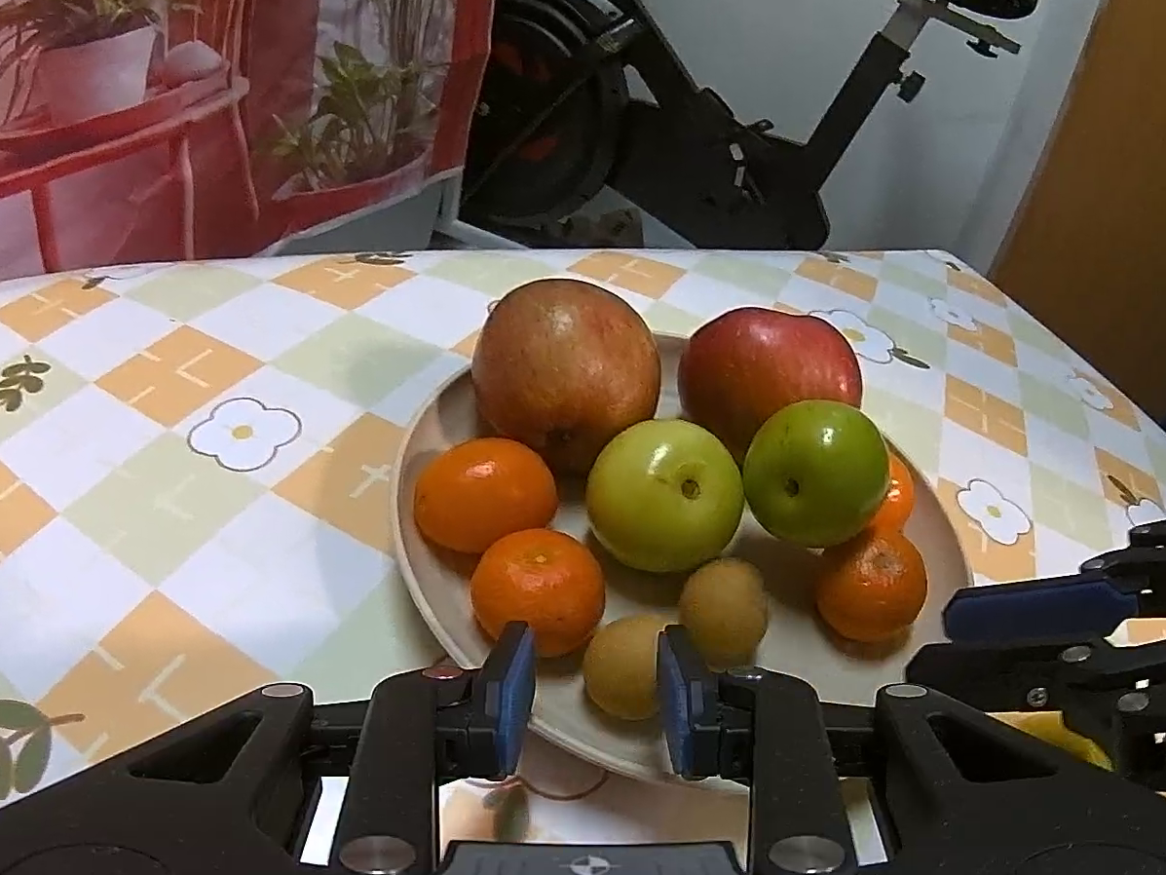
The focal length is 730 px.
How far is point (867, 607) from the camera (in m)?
0.212
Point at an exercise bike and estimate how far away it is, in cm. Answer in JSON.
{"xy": [559, 129], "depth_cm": 120.3}
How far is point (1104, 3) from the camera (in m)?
0.528
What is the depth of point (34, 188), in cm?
52.1
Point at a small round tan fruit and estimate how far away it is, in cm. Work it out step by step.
Pixel: (619, 656)
Edges: (616, 716), (628, 615)
Size in pixels = sqrt((628 - 616)^2 + (716 - 615)^2) = 102 px
True size: about 2.6 cm
Depth = focal length * true size / size in pixels = 730 * 2.6 / 102 = 18.6 cm
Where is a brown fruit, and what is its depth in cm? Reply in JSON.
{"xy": [565, 370], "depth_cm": 22.3}
